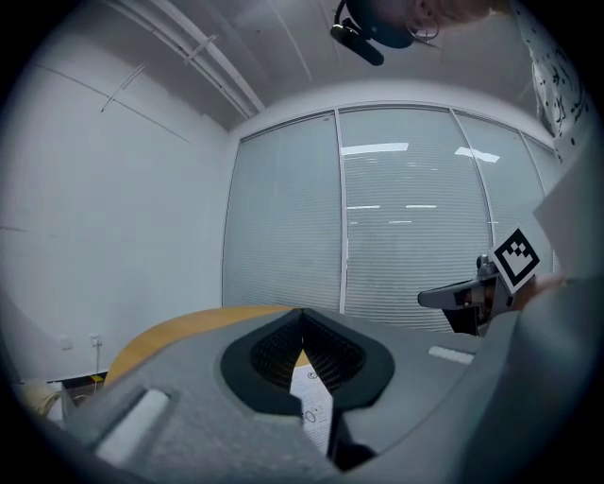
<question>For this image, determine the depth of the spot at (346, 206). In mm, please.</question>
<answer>~925mm</answer>
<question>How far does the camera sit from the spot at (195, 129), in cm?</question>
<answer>~109.4cm</answer>
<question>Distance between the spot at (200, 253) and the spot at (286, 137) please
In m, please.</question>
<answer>~1.371m</answer>
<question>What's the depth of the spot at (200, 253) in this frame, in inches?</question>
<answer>~45.6in</answer>
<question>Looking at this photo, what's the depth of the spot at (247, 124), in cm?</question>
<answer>~143.9cm</answer>
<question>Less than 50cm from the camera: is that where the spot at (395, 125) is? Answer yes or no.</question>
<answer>No</answer>
